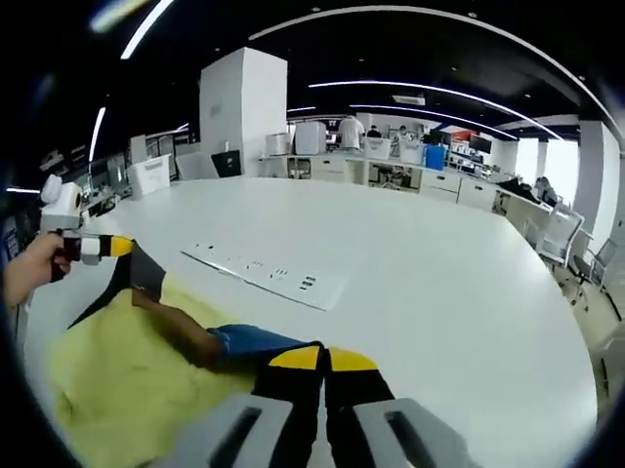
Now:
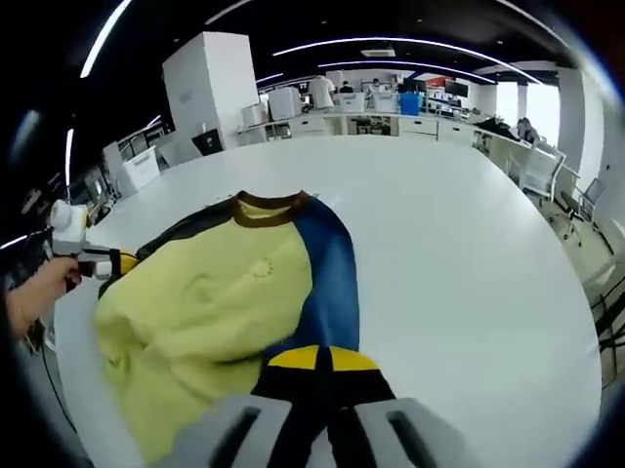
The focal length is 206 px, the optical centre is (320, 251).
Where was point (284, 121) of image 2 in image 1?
[306, 156]
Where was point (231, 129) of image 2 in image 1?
[253, 154]
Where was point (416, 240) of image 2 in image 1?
[436, 382]
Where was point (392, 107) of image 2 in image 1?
[416, 158]
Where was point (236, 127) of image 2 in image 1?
[258, 153]
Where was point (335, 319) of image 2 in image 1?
out of view
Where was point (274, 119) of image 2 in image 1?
[297, 153]
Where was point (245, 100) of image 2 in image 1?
[272, 128]
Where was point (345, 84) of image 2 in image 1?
[373, 128]
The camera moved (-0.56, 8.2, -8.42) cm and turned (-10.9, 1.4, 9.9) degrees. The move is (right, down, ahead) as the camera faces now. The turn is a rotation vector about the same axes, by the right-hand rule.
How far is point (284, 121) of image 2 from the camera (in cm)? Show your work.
Match in image 1: (306, 156)
Lens distortion: too large to triangulate
Estimated depth ≈ 189.6 cm
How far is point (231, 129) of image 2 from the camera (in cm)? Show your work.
Match in image 1: (253, 154)
Lens distortion: too large to triangulate
Estimated depth ≈ 220.5 cm
